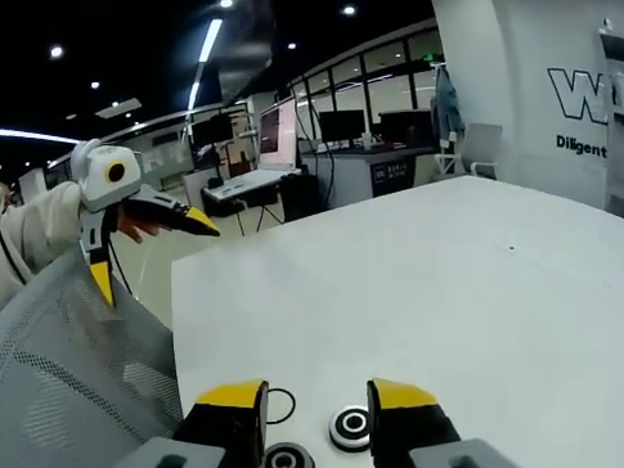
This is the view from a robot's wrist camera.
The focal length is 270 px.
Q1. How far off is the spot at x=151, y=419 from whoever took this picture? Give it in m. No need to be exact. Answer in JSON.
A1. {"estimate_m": 0.20}

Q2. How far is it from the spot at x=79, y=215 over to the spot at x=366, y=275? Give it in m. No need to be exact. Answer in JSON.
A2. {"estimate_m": 0.43}

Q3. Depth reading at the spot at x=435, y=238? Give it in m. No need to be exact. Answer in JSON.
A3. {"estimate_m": 0.51}

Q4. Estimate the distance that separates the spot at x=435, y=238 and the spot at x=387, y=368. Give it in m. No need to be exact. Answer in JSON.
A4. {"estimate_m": 0.34}

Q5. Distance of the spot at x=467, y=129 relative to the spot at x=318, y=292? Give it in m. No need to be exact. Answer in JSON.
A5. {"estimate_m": 2.41}

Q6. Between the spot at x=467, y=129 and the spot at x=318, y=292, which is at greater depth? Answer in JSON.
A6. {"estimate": "spot at x=467, y=129"}

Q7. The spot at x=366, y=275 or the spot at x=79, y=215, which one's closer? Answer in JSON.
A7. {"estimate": "spot at x=79, y=215"}

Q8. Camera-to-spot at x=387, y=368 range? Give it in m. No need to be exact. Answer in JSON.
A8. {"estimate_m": 0.25}

